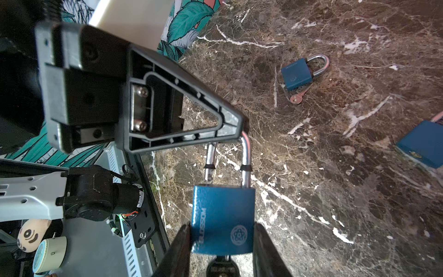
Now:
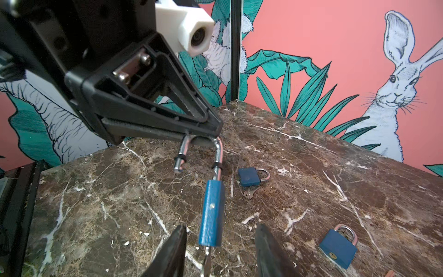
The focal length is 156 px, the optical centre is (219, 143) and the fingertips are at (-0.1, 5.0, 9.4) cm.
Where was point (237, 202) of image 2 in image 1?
[283, 111]
